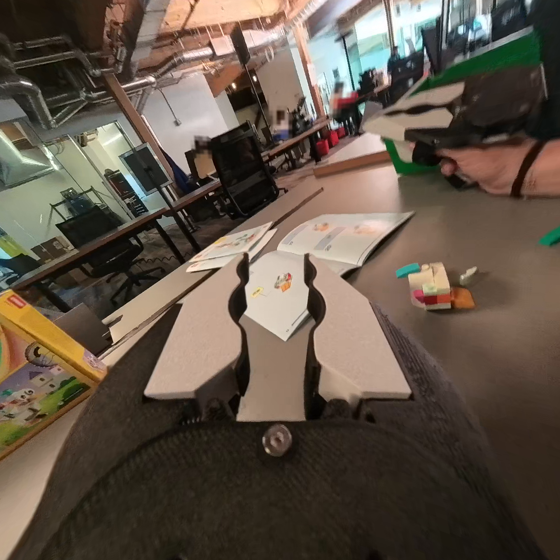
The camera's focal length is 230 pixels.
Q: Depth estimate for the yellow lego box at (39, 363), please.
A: Approximately 25.2 cm.
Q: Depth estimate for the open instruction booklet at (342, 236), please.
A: Approximately 32.9 cm.
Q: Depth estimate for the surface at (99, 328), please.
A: Approximately 42.1 cm.
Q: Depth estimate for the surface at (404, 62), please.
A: Approximately 334.9 cm.
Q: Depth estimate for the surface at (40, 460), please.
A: Approximately 23.1 cm.
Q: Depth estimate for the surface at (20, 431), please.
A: Approximately 25.8 cm.
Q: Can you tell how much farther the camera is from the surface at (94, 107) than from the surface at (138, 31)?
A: Something like 149.3 cm.
